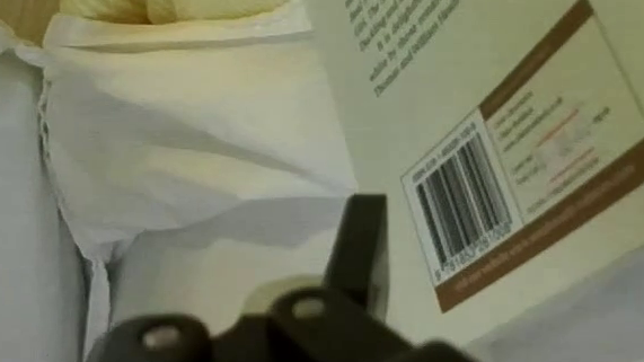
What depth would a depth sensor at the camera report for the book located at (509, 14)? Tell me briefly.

Somewhere near 18.3 centimeters.

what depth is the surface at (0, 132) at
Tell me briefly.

About 61.1 centimeters.

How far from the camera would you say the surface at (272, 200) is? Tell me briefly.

Close to 36.0 centimeters.

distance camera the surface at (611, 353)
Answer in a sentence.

It's roughly 18.7 centimeters from the lens.

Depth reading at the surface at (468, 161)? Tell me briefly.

20.3 centimeters or so.

